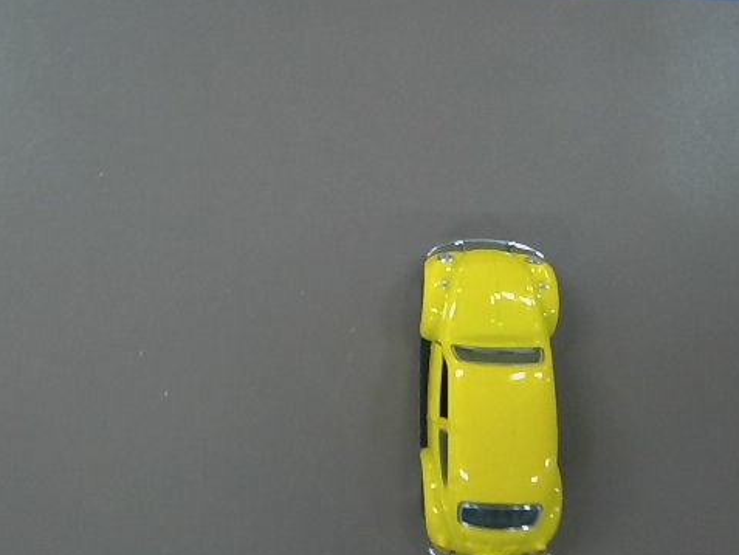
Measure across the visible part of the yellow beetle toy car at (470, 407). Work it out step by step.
Real size ≈ 4.6 cm
Edge pixels: (422, 408), (556, 406)
Size in pixels = √((556 − 422)² + (408 − 406)²) = 134 px
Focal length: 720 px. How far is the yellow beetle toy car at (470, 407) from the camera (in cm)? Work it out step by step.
Depth = focal length × real size / size in pixels = 720 × 4.6 / 134 = 24.7 cm
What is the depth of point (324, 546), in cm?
27.2
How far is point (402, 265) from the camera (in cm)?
29.2
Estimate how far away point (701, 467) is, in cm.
28.0
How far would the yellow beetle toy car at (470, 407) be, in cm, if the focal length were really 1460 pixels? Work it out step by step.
Depth = focal length × real size / size in pixels = 1460 × 4.6 / 134 = 50.1 cm
